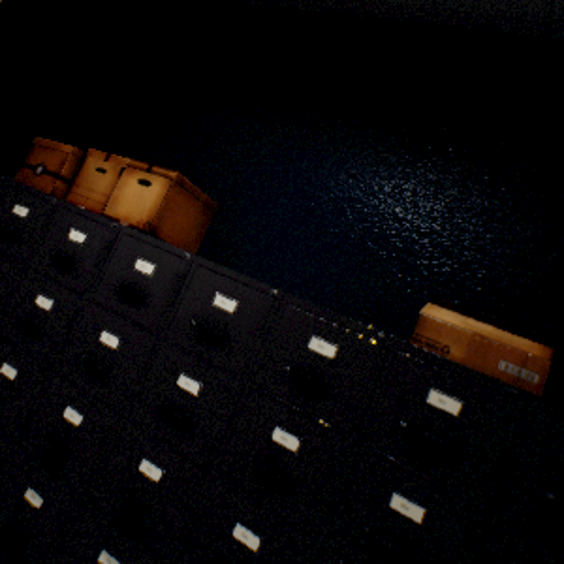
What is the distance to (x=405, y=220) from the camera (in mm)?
2875

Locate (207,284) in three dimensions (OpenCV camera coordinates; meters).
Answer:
(-0.29, 0.00, 2.32)

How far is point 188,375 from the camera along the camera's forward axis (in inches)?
89.1

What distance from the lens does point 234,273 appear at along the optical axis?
2.30 metres

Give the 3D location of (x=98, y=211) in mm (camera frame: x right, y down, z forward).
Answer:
(-858, -334, 2696)

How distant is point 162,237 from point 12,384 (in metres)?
0.87

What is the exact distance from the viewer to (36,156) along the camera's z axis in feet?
9.61

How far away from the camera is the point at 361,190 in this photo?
2968mm

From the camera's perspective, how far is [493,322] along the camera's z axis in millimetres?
2284

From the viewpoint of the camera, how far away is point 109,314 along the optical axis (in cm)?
242

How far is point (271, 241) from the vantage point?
10.00 ft

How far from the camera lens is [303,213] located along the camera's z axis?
3.03m

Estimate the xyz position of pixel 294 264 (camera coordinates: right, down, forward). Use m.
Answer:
(0.04, -0.11, 2.99)
